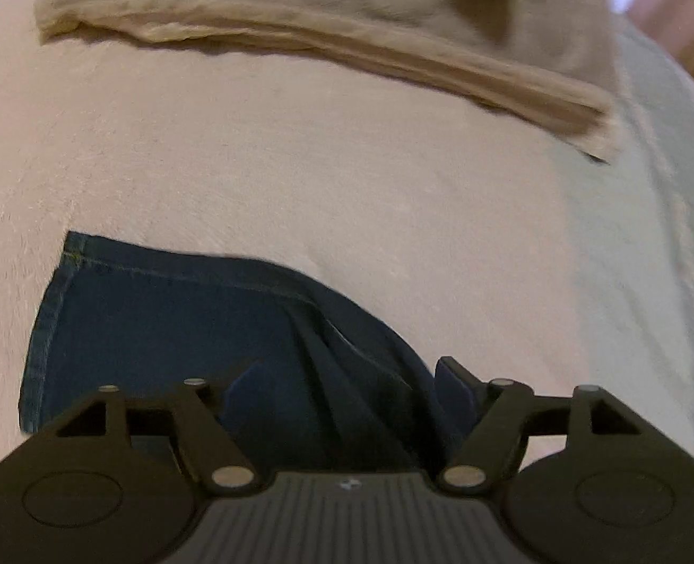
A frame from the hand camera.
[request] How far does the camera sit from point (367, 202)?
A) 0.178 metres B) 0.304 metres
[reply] B
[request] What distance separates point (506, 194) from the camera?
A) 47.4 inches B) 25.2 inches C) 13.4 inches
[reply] C
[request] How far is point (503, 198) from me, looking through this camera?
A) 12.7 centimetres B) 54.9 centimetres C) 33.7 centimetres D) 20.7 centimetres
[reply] C
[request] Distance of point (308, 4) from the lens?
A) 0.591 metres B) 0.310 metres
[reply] B
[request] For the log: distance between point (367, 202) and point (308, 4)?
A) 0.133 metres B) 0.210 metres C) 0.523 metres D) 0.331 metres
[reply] B
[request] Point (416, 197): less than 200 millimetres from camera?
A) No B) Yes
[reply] A
